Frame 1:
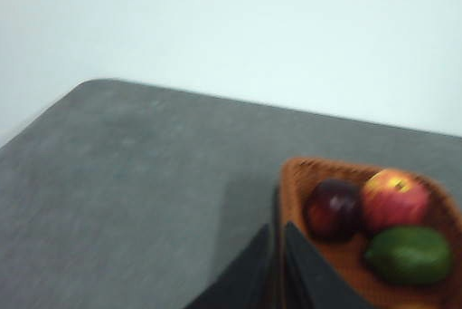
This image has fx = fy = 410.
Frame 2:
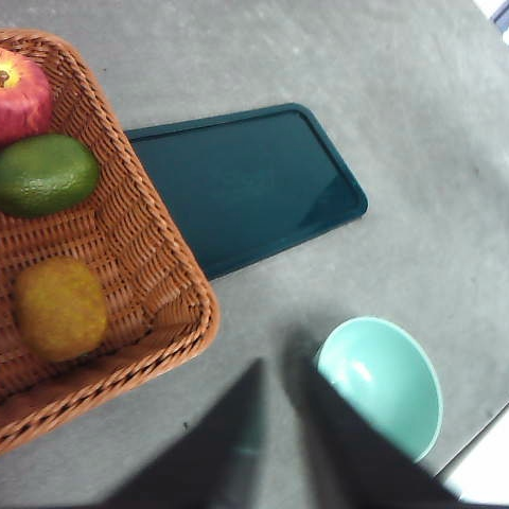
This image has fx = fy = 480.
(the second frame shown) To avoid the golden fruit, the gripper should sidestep right.
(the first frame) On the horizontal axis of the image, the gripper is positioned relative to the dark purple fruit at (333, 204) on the left.
